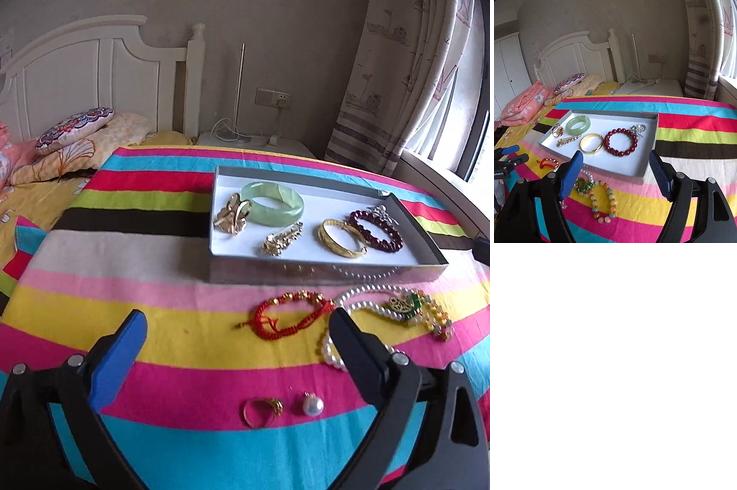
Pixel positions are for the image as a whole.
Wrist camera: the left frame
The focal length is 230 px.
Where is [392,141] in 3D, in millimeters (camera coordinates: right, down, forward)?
(487, -343, 601)

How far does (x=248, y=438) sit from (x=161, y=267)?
153 mm

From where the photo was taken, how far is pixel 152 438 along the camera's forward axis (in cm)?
9.4

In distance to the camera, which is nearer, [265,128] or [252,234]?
[252,234]

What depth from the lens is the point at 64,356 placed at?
11.7 cm

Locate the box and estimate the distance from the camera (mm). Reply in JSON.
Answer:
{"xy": [424, 241], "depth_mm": 255}

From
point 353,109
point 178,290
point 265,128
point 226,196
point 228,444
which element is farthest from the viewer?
point 265,128

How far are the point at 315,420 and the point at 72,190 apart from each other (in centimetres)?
79.6

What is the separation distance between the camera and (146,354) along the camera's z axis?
0.14 meters

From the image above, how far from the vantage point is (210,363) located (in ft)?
0.46

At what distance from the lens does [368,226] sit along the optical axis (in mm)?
287

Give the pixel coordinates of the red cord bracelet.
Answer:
(287,315)

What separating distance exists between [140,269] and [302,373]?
0.511 feet

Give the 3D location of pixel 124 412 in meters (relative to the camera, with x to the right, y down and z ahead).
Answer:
(-0.074, 0.104, 0.102)

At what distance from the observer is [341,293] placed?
19.8cm

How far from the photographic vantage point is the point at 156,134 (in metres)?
0.91

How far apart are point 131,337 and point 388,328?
20.3cm

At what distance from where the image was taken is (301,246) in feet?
0.77

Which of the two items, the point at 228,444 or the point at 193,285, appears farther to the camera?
the point at 193,285
